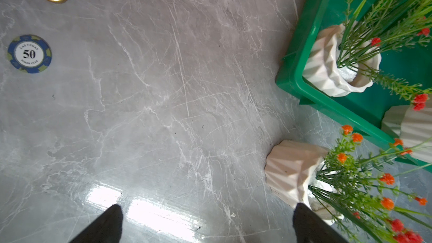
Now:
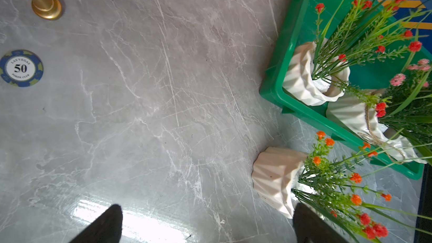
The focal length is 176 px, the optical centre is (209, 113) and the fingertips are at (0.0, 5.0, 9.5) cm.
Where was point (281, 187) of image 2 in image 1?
[297, 183]
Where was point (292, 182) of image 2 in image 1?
[309, 178]
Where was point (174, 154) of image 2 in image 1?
[184, 145]
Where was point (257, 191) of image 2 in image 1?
[270, 185]
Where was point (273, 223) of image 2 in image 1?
[286, 219]
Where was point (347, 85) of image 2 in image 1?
[378, 74]
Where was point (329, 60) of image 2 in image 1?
[359, 45]
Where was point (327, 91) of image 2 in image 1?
[353, 80]
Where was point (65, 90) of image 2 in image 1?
[74, 76]
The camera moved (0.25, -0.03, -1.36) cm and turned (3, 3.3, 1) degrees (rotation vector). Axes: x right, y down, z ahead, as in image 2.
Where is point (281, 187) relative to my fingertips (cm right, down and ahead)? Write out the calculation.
Match in image 1: (297, 183)
Lens distortion: small
Without the rotation = (297, 183) rotated by (-3, -3.3, -1) degrees = (288, 190)
Shift in x = 288 - 281 = 7 px, too small to triangulate
Estimated depth ≈ 23.3 cm
Right of the camera ≈ 9.6 cm
Down from the camera ≈ 9.1 cm
Offset = (right, down, depth) - fingertips = (9.6, 9.1, 23.3) - (0.0, 5.0, 9.5) = (9.6, 4.1, 13.8) cm
Is that point where the fingertips would close? no
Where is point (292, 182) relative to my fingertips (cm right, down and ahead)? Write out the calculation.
Match in image 1: (309, 178)
Lens distortion: small
Without the rotation = (309, 178) rotated by (-3, -3.3, -1) degrees = (299, 185)
Shift in x = 299 - 292 = 7 px, too small to triangulate
Estimated depth ≈ 22.7 cm
Right of the camera ≈ 10.7 cm
Down from the camera ≈ 8.2 cm
Offset = (right, down, depth) - fingertips = (10.7, 8.2, 22.7) - (0.0, 5.0, 9.5) = (10.7, 3.2, 13.2) cm
Is that point where the fingertips would close? no
